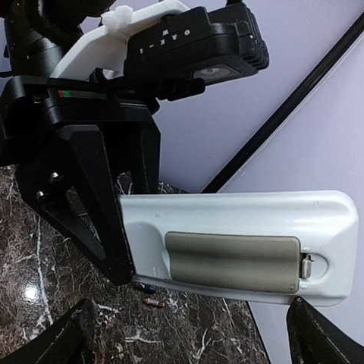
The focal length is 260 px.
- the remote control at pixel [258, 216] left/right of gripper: right
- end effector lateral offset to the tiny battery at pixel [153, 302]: left 0.070 meters
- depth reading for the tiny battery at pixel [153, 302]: 0.452 meters
